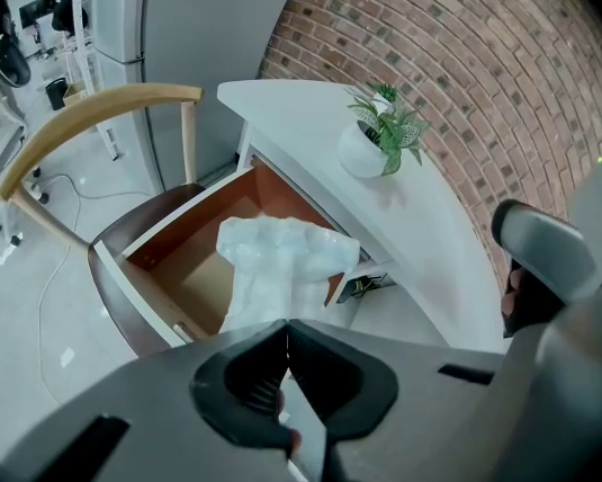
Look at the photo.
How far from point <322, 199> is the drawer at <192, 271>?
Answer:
About 279 mm
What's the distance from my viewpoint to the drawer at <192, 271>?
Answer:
About 295 mm
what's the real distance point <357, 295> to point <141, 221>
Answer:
About 1196 mm
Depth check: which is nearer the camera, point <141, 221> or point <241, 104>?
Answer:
Point <241, 104>
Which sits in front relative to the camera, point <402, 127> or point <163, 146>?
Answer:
Point <402, 127>
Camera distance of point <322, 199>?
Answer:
About 258 mm
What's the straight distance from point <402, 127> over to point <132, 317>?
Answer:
About 529 mm
